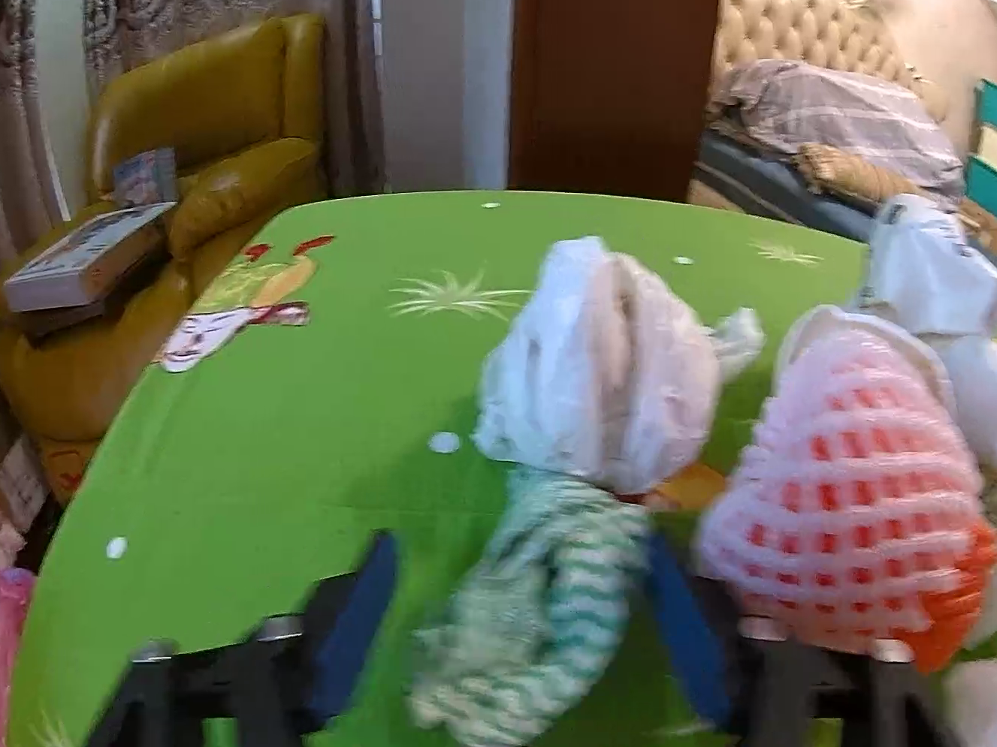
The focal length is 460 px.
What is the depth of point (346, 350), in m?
0.20
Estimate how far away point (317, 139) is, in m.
1.09
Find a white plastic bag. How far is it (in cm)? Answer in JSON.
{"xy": [596, 377], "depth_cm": 11.1}
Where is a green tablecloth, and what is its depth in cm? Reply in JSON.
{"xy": [280, 453], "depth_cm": 16.1}
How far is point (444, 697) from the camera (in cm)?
8.2
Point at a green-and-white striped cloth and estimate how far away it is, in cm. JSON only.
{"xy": [533, 621], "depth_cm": 9.3}
